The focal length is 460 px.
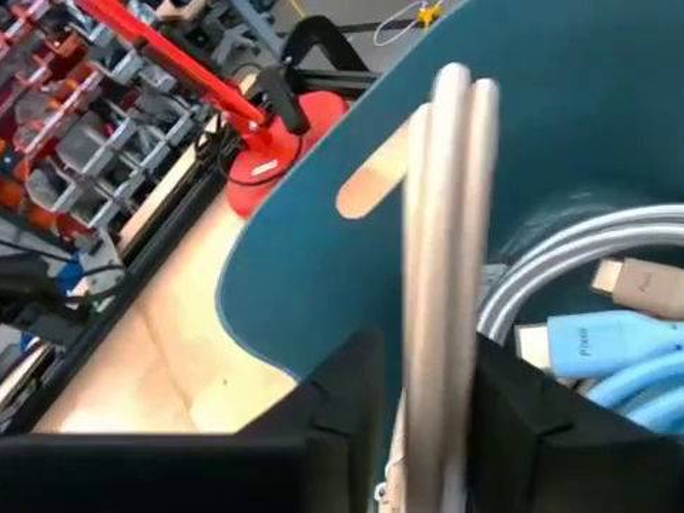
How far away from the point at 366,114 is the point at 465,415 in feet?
0.48

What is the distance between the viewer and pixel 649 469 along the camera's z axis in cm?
3.7

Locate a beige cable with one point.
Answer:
[445, 214]

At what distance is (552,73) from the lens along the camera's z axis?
188 millimetres

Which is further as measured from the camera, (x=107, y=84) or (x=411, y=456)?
(x=107, y=84)

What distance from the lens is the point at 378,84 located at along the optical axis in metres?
0.19

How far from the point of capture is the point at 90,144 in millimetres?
1924

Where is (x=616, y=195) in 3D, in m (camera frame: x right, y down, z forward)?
(0.133, -0.029, 0.215)

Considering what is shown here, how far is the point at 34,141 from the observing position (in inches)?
72.50

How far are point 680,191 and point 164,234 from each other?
18.78 inches

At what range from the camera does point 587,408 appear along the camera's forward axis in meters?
0.06

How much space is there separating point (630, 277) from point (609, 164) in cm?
6.0

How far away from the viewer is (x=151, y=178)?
2.02 meters

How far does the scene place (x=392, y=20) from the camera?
247.6 cm

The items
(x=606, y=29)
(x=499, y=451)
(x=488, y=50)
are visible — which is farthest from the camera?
(x=488, y=50)

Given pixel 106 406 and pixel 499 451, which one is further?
pixel 106 406

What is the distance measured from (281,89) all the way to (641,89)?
288mm

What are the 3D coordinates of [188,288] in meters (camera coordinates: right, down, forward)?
(-0.150, 0.032, 0.460)
